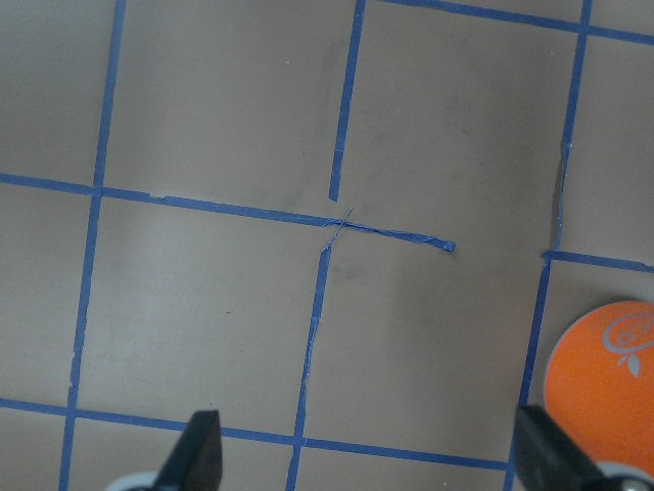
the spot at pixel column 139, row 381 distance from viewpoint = 505 millimeters
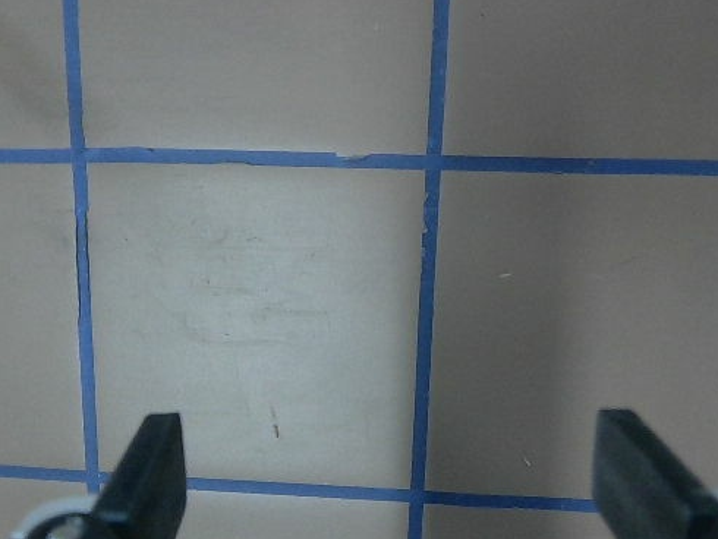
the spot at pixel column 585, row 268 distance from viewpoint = 457 millimeters
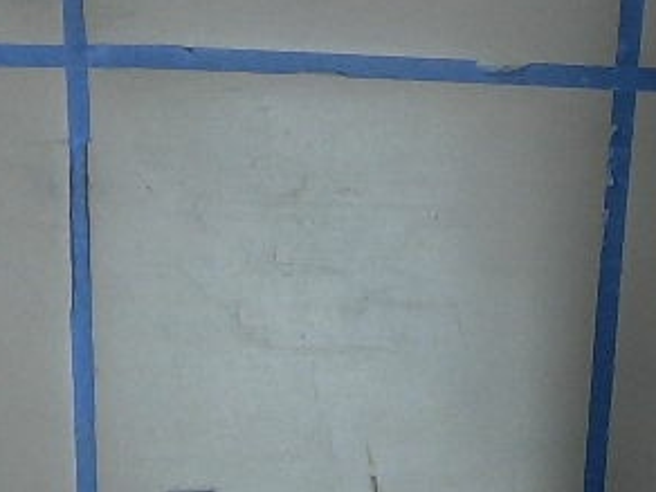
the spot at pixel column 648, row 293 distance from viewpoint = 452 millimeters
